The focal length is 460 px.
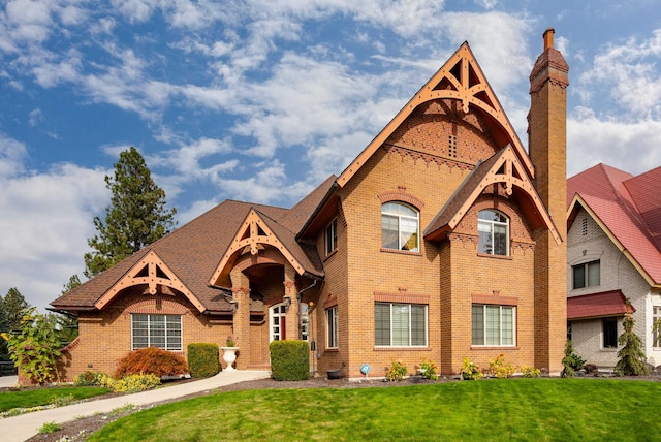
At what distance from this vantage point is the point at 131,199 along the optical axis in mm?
32219

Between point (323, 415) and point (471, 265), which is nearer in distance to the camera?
point (323, 415)

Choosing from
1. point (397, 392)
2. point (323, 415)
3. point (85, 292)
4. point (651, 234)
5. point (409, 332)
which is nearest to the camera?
point (323, 415)

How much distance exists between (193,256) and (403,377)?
40.4 feet

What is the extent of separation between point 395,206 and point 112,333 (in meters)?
12.6

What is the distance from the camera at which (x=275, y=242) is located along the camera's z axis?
650 inches

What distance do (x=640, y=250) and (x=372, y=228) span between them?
560 inches

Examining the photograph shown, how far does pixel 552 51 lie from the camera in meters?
17.6

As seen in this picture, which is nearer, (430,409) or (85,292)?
(430,409)

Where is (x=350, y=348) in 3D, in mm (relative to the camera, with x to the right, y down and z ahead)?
(626, 3966, 14148)

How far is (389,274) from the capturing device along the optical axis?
1504 cm

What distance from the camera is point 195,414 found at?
9.68 metres

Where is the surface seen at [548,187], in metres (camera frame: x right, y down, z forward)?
(8.19, -1.26, 17.06)

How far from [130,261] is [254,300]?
6149 millimetres

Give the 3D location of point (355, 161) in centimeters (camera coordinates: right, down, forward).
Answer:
(80, -187, 1433)

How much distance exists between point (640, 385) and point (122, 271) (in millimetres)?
19579

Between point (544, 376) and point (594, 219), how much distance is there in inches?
402

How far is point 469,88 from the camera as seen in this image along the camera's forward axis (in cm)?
1666

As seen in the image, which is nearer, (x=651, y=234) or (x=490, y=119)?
(x=490, y=119)

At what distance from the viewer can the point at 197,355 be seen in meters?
17.0

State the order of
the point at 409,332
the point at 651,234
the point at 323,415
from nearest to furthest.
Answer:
the point at 323,415 < the point at 409,332 < the point at 651,234

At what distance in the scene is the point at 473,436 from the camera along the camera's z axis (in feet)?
27.6

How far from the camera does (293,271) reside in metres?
16.7
